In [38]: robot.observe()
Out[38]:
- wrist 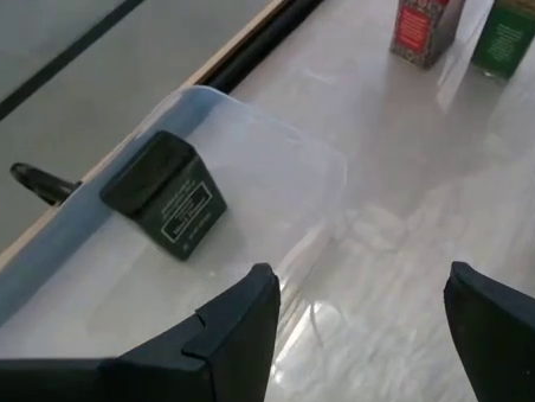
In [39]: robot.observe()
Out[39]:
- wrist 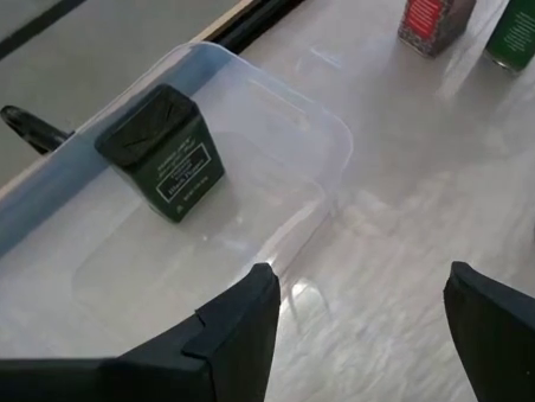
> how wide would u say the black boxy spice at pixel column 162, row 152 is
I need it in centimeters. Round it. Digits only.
6
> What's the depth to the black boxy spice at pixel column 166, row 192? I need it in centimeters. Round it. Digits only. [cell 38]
23
